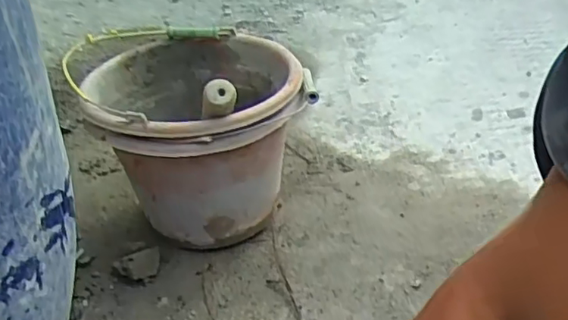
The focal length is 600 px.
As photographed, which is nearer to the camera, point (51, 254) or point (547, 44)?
point (51, 254)

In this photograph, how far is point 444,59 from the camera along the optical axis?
1.245 m

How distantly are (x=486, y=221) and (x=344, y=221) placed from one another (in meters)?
0.200

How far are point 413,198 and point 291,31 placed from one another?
2.636ft

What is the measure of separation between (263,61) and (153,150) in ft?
0.973

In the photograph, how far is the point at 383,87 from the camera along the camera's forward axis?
1.184m

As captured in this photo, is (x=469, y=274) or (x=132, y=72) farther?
(x=132, y=72)

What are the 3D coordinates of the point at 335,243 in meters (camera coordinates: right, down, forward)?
(0.072, 0.117, 0.829)

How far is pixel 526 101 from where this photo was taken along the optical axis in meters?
1.071

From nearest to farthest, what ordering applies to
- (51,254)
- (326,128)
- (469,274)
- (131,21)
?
1. (469,274)
2. (51,254)
3. (326,128)
4. (131,21)

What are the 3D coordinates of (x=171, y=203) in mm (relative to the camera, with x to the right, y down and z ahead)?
(-147, 57, 780)

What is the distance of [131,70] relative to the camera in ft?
3.071

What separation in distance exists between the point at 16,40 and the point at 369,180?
623 millimetres

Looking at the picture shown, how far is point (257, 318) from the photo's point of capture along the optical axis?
733mm

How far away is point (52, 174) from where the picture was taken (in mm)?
504

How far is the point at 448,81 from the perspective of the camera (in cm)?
117.6

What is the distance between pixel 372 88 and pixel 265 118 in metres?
0.545

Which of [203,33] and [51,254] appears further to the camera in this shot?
[203,33]

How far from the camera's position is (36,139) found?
1.552ft

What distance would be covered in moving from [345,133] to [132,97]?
37.8cm

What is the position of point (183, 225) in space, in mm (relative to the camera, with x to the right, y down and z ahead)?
(-135, 88, 803)

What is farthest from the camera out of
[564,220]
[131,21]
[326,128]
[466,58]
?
[131,21]

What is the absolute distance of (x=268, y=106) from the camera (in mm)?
693
